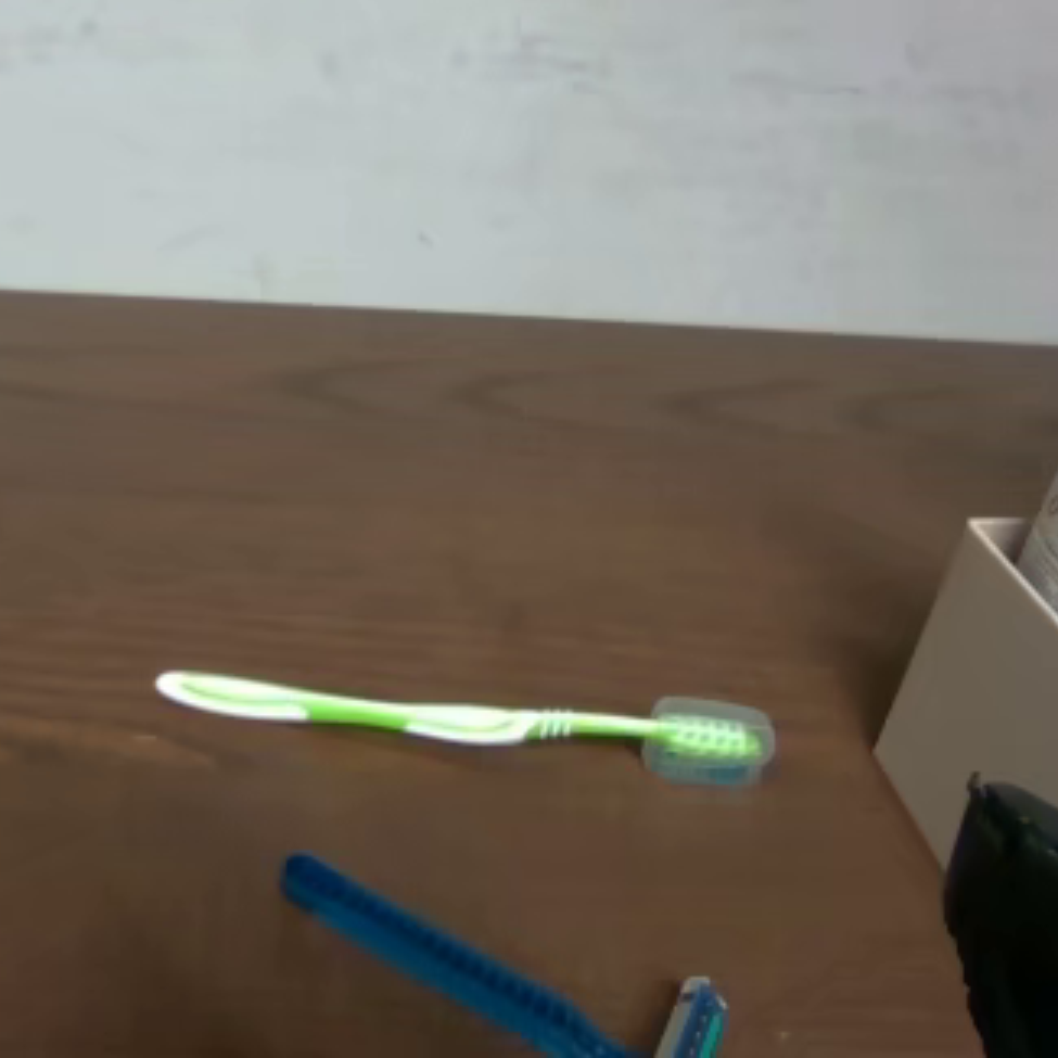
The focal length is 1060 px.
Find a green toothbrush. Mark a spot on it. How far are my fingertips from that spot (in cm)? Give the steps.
Where the fingertips would meet: pixel (414, 849), depth ~ 9.5 cm
Green toothbrush: pixel (711, 743), depth ~ 31.4 cm
Ahead = object depth - fingertip depth = 31.4 - 9.5 = 21.9 cm
Right of the fingertips ~ 8.6 cm
Down from the fingertips ~ 4.6 cm
Distance = sqrt(ahead**2 + right**2 + down**2) = sqrt(21.9**2 + 8.6**2 + 4.6**2) = 24.0 cm
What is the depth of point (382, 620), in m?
0.383
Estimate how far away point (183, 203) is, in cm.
58.2
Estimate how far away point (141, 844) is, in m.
0.294
